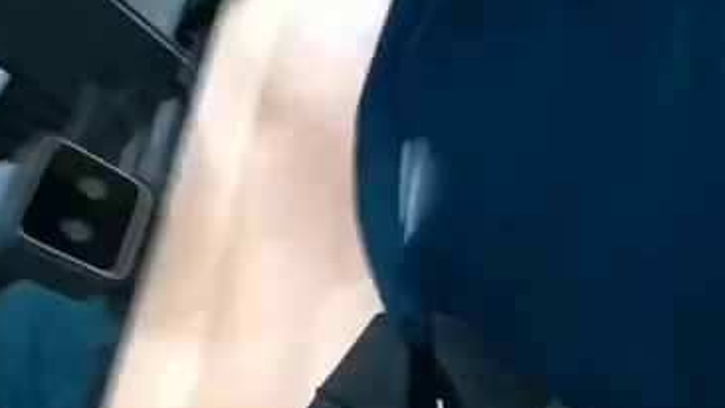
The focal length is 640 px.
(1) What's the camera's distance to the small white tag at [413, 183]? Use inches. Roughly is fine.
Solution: 5 in.
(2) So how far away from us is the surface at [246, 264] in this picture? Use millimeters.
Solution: 205 mm.
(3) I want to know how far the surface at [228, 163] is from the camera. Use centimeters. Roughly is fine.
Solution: 24 cm.
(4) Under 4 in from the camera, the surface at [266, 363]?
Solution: No.
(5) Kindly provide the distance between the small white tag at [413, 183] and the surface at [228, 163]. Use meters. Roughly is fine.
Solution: 0.12 m.
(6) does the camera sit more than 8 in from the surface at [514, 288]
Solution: No.
